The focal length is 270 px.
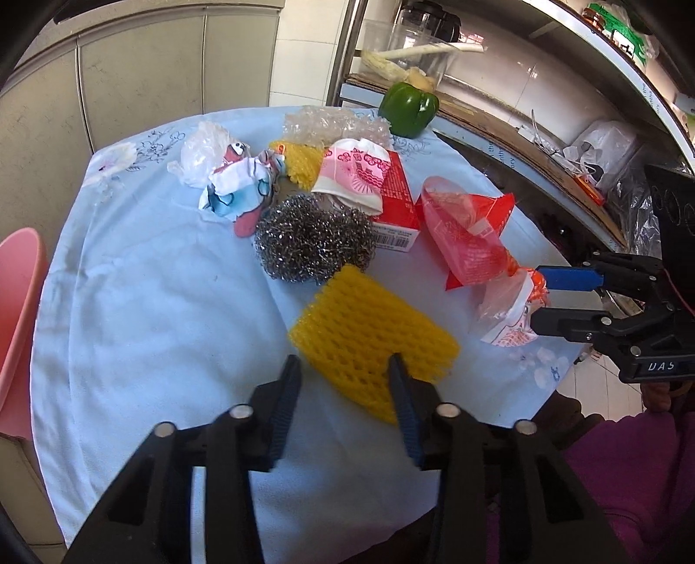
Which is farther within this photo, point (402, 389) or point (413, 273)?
point (413, 273)

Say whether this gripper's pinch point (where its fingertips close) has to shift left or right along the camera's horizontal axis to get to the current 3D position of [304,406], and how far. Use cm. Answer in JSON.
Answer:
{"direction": "left", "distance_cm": 2.0}

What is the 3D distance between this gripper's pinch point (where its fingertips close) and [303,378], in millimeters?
22

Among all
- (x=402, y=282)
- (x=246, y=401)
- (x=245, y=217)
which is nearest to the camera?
(x=246, y=401)

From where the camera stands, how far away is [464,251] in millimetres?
159

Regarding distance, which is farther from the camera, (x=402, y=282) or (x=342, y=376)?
(x=402, y=282)

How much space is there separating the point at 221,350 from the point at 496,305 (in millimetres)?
162

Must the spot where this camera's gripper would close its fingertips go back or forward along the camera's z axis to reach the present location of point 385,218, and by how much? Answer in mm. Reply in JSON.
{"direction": "forward", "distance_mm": 49}

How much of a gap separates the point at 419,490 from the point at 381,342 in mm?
78

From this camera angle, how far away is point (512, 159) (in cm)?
43.3

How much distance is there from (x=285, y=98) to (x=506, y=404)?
3.909 feet

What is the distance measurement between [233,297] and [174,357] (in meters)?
0.049

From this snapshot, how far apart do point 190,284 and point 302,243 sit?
0.077 meters

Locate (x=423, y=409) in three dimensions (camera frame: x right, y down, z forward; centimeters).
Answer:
(2.6, 3.8, 8.1)

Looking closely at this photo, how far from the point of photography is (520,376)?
0.143 meters

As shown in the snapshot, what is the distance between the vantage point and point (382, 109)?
0.339 m

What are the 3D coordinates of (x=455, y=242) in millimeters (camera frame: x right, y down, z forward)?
(71, -34, 162)

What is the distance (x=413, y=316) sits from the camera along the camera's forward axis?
5.06 inches

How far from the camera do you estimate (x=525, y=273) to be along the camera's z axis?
143 millimetres

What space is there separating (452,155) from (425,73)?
14.01 inches

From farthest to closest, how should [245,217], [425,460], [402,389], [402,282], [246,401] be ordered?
1. [402,282]
2. [245,217]
3. [246,401]
4. [402,389]
5. [425,460]

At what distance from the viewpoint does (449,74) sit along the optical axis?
607mm

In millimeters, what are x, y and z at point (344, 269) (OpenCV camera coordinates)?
(-1, -12, 131)

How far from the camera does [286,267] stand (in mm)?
131

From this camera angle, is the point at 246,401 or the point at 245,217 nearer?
the point at 246,401

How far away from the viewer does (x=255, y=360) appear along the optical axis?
12.7 cm

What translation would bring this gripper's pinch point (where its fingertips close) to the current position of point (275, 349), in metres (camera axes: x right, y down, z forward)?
(-0.036, -0.006, 0.003)
